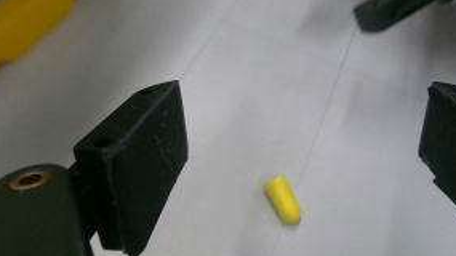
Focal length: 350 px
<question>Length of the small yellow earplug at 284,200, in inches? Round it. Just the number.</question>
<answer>1</answer>
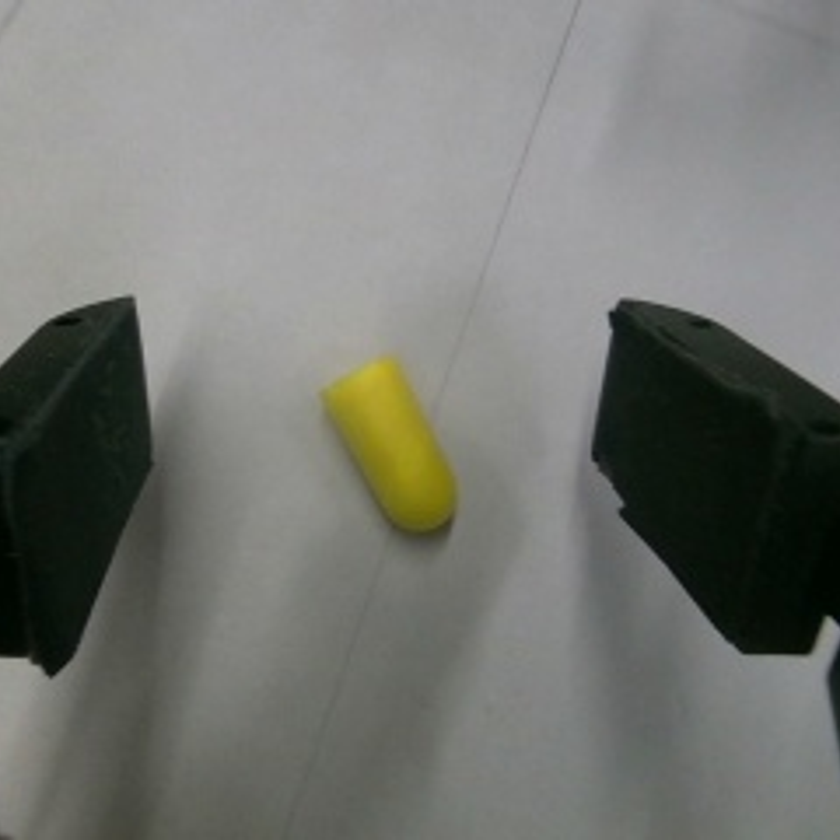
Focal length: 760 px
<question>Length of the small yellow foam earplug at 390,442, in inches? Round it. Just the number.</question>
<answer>1</answer>
